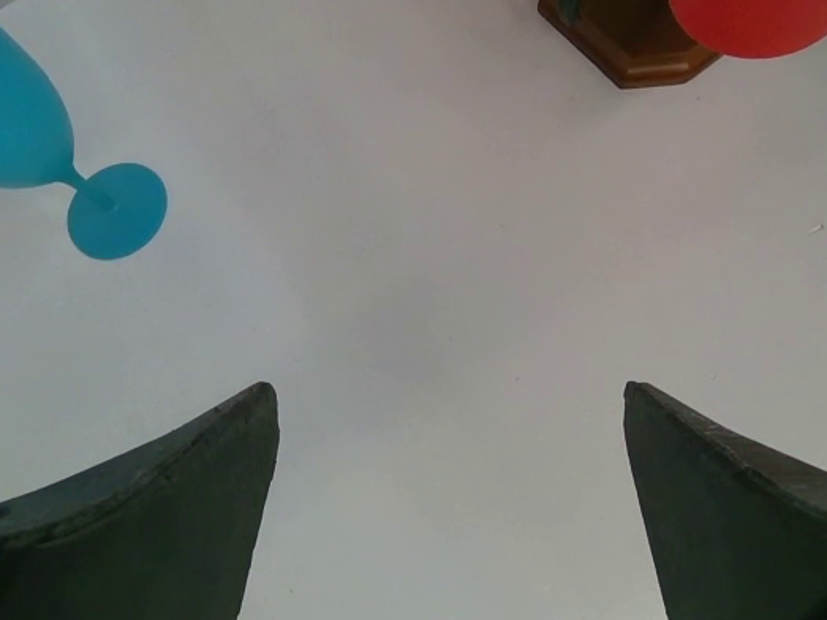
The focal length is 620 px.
The thin blue disc: how wide (cm)? Tell me briefly.

My estimate is 7.4 cm.

At what distance from the camera does the thin blue disc appear (cm)? Tell me briefly.

Looks like 42.8 cm.

